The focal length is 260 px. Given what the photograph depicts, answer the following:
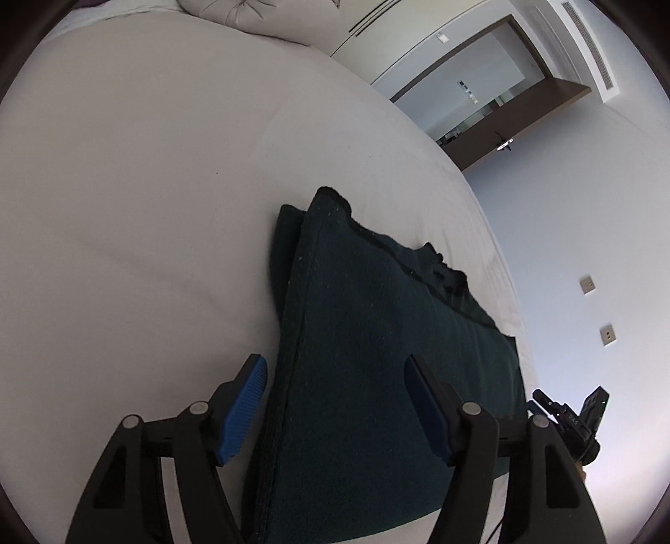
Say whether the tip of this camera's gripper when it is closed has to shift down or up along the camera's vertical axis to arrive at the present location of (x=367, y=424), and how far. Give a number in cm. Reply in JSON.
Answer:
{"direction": "down", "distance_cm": 5.0}

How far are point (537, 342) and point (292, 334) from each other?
5.086 ft

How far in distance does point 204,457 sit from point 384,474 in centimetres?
13.5

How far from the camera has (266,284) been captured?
0.522 feet

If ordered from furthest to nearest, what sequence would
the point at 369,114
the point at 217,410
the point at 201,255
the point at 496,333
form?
the point at 369,114, the point at 496,333, the point at 201,255, the point at 217,410

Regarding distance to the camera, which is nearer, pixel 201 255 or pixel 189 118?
pixel 201 255

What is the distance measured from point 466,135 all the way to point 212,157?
9.090 ft

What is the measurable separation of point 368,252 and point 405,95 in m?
3.680

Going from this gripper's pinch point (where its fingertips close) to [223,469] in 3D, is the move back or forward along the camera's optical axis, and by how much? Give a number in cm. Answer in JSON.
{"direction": "back", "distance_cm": 3.8}

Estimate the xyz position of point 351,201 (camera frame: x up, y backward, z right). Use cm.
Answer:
(9.8, -27.1, 1.7)

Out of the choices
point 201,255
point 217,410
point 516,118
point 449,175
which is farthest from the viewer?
point 516,118

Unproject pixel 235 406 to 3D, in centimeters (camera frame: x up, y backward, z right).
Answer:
(-3.7, -7.3, -3.2)

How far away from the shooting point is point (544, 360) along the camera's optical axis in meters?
1.040

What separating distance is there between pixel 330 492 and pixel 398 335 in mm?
127

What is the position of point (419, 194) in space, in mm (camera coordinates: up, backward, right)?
(185, -456, 162)

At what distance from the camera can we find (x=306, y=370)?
0.138 metres

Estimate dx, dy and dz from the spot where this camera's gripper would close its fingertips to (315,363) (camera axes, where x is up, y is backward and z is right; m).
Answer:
(-0.007, -0.013, -0.011)

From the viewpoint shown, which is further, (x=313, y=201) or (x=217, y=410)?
(x=313, y=201)

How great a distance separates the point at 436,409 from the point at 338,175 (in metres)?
0.274

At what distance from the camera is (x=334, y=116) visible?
0.384 meters

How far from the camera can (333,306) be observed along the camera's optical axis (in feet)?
0.549

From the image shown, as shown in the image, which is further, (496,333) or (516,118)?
(516,118)

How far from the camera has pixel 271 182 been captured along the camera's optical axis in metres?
0.203

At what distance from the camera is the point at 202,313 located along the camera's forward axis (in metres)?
0.125

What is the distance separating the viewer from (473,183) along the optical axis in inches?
74.36

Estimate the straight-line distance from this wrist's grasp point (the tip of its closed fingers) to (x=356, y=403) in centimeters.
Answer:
4.1

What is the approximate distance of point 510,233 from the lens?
1.503 metres
